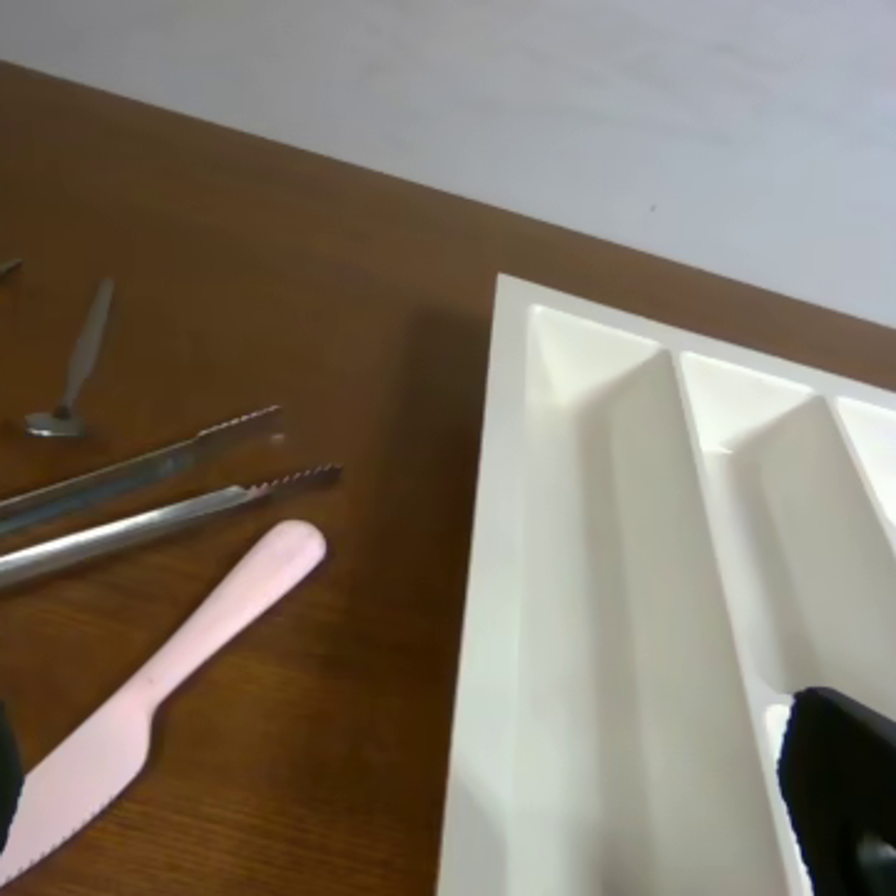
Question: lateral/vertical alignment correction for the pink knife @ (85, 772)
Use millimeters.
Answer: left by 88mm; down by 107mm

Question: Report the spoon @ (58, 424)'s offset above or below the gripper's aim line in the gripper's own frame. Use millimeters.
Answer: down by 60mm

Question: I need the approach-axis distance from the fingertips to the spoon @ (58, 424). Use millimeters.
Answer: ~222mm

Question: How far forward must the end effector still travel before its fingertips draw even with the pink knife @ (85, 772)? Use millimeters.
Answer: ~90mm

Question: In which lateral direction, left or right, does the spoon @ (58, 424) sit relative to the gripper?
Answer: left

